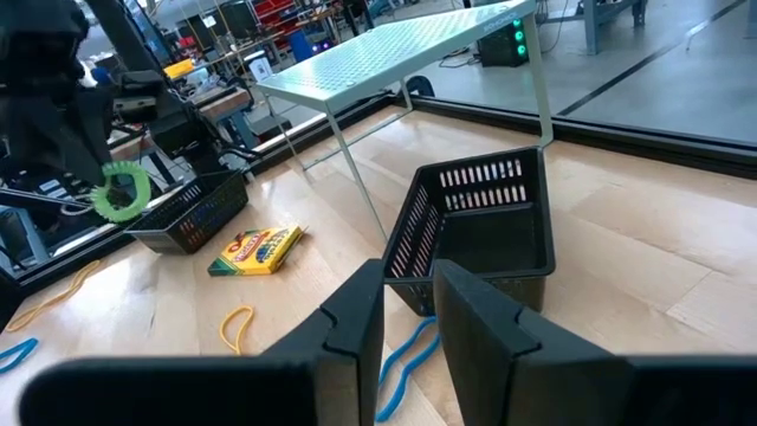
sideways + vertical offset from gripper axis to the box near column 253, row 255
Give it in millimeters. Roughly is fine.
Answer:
left: 152 and down: 145
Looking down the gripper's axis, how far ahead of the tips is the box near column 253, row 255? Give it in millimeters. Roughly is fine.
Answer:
298
